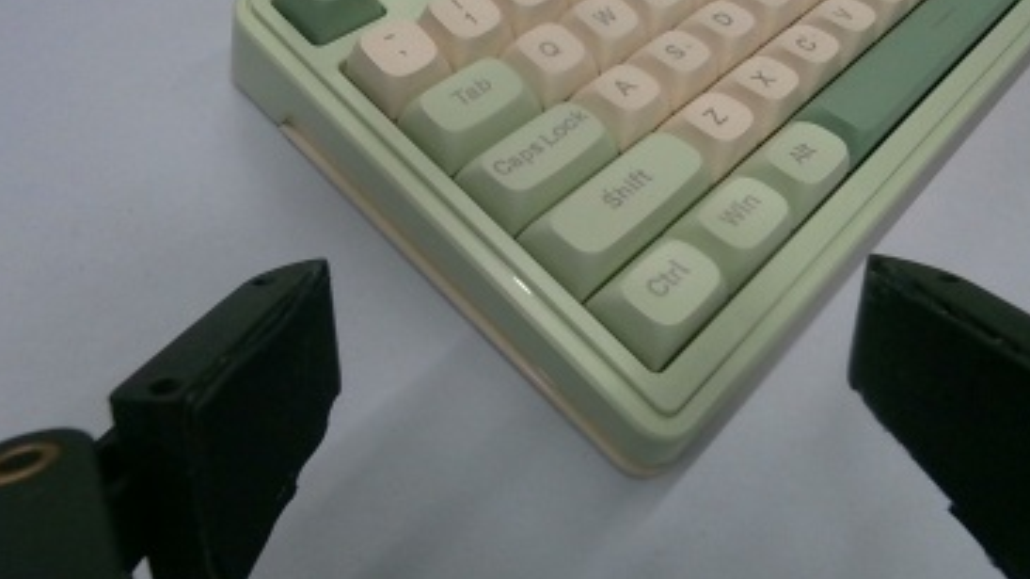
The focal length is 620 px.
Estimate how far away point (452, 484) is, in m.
0.118
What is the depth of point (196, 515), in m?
0.061
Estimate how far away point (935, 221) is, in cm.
16.1
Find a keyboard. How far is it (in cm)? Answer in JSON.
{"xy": [627, 103], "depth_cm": 13.4}
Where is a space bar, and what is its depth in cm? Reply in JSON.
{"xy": [873, 94], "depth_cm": 14.4}
